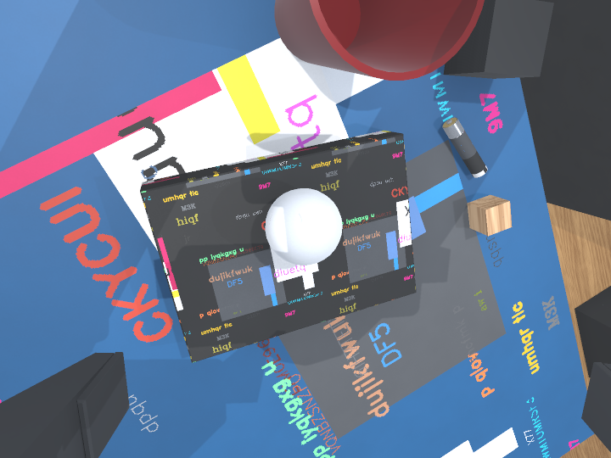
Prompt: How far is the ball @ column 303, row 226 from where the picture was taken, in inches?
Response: About 8 inches.

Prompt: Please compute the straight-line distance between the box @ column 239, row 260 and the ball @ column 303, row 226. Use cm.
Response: About 5 centimeters apart.

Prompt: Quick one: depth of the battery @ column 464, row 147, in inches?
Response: 11 inches, roughly.

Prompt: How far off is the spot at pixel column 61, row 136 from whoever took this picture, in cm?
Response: I'd say 22 centimeters.

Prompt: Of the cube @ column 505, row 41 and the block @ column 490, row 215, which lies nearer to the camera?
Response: Looks like the cube.

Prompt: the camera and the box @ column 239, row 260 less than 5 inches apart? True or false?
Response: False.

